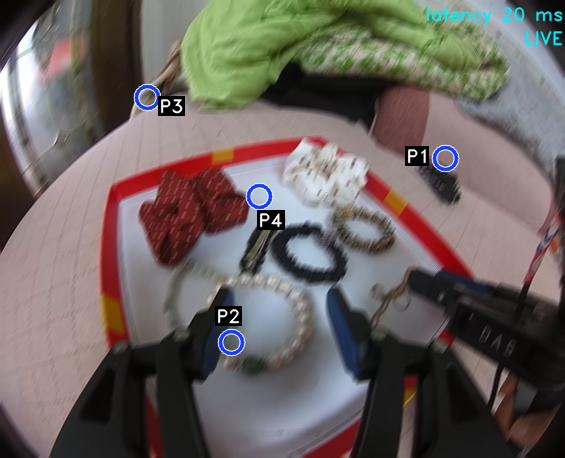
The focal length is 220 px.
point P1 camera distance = 364 millimeters
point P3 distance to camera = 412 millimeters
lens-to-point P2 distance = 120 millimeters
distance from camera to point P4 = 210 millimeters
